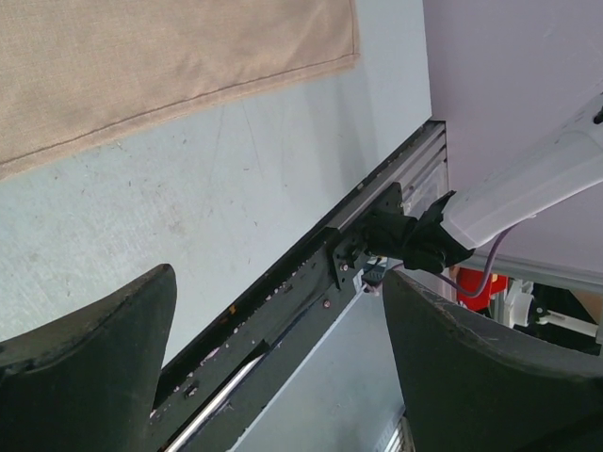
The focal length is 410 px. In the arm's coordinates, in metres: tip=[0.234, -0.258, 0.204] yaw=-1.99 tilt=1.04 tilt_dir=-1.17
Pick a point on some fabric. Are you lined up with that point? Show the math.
Fabric: pixel (23, 80)
Going straight down, the gripper lands at: (63, 218)
Error right in the image ~ -0.016 m
Error up in the image ~ 0.088 m
Image right, in the arm's axes = (cos(yaw), sin(yaw)) = (cos(-1.99), sin(-1.99)) = (-0.407, -0.913)
Image up, in the arm's axes = (-sin(yaw), cos(yaw)) = (0.913, -0.407)
Move = error right * image right + error up * image up = -0.016 * (-0.407, -0.913) + 0.088 * (0.913, -0.407) = (0.087, -0.021) m
Target = tip + move = (0.234, -0.258) + (0.087, -0.021) = (0.321, -0.279) m
Length of the move = sqrt(0.087**2 + (-0.021)**2) = 0.089 m
Lined up (within 0.02 m)? 0.089 >= 0.02, so no
